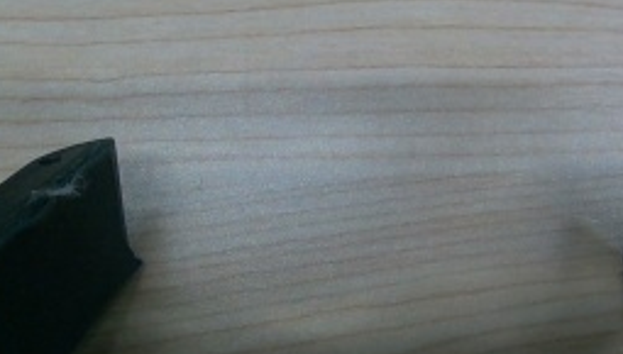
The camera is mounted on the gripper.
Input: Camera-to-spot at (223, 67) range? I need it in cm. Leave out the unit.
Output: 11.7
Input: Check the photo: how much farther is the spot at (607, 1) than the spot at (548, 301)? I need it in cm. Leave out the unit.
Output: 2.4
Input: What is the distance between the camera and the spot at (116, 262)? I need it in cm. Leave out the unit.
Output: 8.3
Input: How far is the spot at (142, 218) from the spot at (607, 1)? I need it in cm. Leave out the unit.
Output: 11.5
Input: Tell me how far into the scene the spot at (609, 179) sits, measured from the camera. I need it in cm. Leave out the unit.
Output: 10.4
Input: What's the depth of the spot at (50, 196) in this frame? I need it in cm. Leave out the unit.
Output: 6.9
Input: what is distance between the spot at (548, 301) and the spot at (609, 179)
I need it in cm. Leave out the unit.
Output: 2.9
